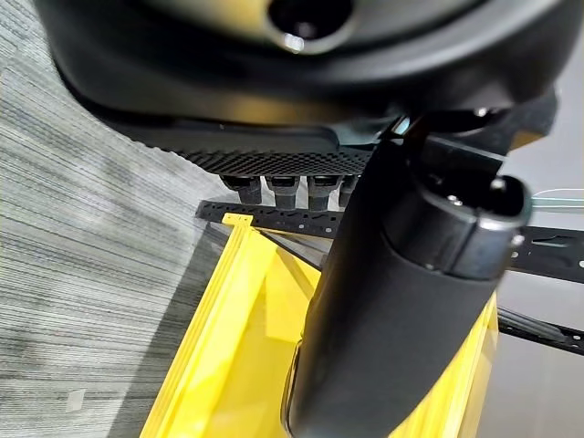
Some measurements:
Prompt: Estimate the camera's range to the surface at (x=58, y=93). Measure in cm.
Response: About 45.4 cm

Prompt: Depth comparison between the surface at (x=528, y=197) and the surface at (x=230, y=372): which is farther?
Response: The surface at (x=230, y=372)

Prompt: The surface at (x=230, y=256) is it farther from camera than the surface at (x=324, y=360)?
Response: Yep

Prompt: Is the surface at (x=215, y=324) less than 60 cm out from the lens?
Response: Yep

Prompt: Give me the depth of the surface at (x=418, y=318). Measure in cm.
Response: About 6.2 cm

Prompt: How far do you reckon the surface at (x=215, y=324) is from the surface at (x=324, y=360)? Measure in cm.
Response: About 46.9 cm

Prompt: How far is it from the surface at (x=230, y=256) over to the surface at (x=528, y=197)? Measure in cm.
Response: About 50.3 cm

